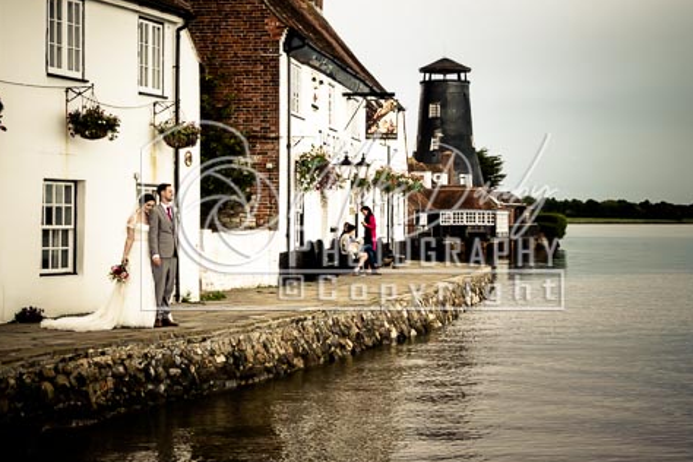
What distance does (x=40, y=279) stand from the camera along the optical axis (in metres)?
18.5

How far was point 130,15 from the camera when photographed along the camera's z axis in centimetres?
2075

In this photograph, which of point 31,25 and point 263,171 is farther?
point 263,171

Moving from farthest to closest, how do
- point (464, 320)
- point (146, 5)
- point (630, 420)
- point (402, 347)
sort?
point (464, 320), point (402, 347), point (146, 5), point (630, 420)

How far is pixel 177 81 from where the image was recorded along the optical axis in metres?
22.5

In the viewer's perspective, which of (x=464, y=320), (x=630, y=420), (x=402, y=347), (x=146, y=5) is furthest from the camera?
(x=464, y=320)

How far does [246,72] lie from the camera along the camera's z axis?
95.8 feet

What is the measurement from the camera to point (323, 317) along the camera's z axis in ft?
70.8

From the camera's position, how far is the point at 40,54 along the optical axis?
18.3 meters

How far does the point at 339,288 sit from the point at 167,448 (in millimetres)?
14671

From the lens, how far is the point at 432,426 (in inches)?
615

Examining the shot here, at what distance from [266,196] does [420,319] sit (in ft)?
16.6

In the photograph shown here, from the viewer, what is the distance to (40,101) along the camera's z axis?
719 inches

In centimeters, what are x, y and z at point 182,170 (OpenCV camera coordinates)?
(-322, -119, 2267)

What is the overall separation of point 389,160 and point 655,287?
1299cm

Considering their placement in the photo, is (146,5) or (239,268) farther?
(239,268)

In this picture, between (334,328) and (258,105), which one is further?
(258,105)

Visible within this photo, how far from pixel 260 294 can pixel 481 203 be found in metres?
45.9

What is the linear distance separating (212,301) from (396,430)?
8722 mm

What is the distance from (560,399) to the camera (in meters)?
18.1

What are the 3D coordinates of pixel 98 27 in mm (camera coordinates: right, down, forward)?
(-4232, -3483, 19772)

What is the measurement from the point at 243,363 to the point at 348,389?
5.66ft

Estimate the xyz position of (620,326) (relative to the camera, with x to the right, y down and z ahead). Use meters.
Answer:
(7.29, 2.54, 30.81)
